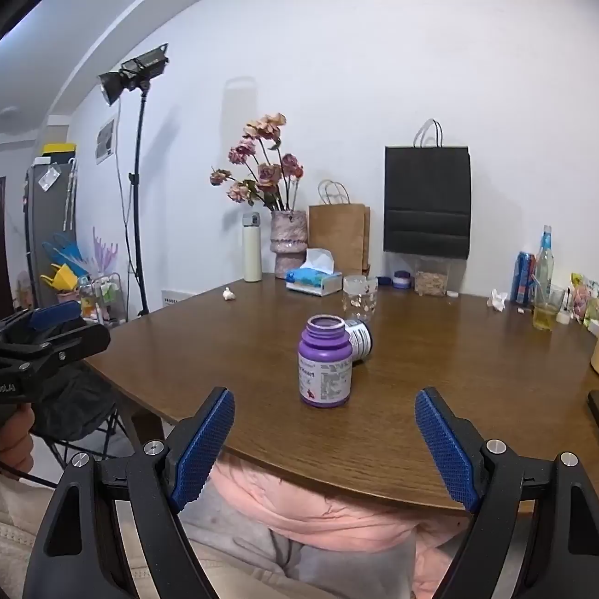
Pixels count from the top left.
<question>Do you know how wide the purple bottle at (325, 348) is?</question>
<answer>about 0.059 meters</answer>
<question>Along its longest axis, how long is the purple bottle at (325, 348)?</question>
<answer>about 0.109 meters</answer>
